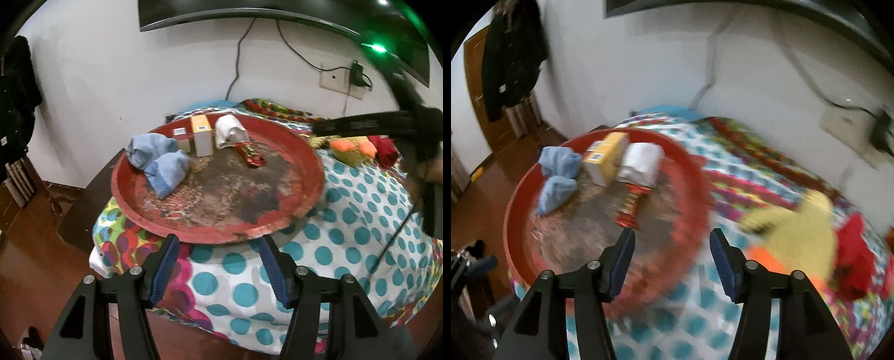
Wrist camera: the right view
A gripper closing on the white roll at (642, 163) needs an opening of about 5.8 cm.
The distance between the camera and the red snack packet at (632, 204) comes out to 22.7 cm.
The white roll at (642, 163) is at a depth of 23.8 cm.
